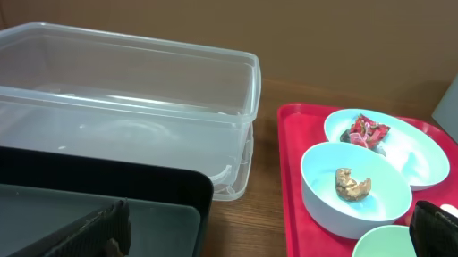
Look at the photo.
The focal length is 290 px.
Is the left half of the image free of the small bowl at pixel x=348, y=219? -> yes
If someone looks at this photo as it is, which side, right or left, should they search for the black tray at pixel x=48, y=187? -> left
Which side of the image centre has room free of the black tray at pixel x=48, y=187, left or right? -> right
